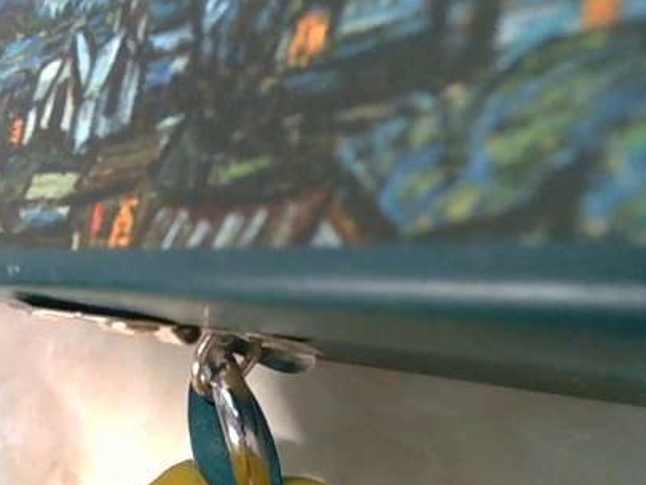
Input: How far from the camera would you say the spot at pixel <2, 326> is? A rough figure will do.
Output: 214 millimetres
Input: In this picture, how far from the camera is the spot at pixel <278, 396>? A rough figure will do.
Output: 127 millimetres
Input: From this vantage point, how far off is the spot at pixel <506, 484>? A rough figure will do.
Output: 95 millimetres
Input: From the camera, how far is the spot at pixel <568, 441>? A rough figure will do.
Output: 92 millimetres
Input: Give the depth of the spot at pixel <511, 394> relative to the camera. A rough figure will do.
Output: 99 millimetres
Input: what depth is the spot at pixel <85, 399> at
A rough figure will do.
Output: 169 millimetres
